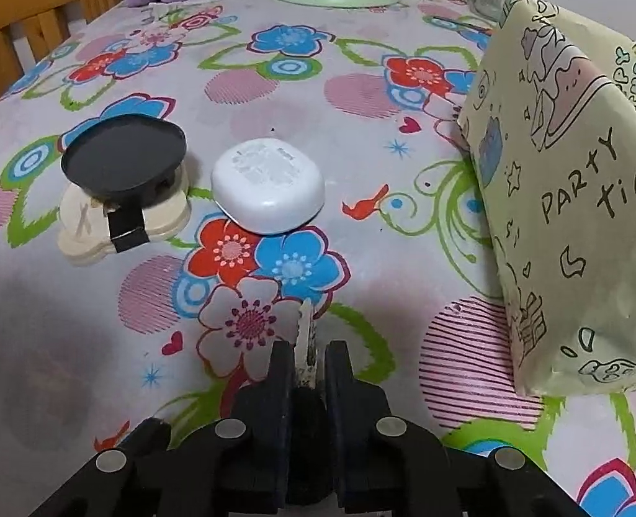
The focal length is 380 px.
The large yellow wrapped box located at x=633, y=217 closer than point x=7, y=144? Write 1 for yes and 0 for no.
1
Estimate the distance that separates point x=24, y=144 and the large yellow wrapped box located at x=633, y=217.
The estimated distance from the large yellow wrapped box located at x=633, y=217 to point x=24, y=144 is 33.9 centimeters.
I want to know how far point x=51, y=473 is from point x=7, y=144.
Between point x=51, y=473 and point x=7, y=144, the distance is 25.7 centimeters.
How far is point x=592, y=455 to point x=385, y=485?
A straight line from point x=592, y=455 to point x=385, y=485 would be 10.7 centimeters long.
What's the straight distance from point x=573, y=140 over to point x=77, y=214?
Measured point to point, point x=573, y=140 and point x=77, y=214 are 20.8 centimeters apart.
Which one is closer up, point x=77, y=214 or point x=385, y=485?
Of point x=77, y=214 and point x=385, y=485, the camera is closer to point x=385, y=485.
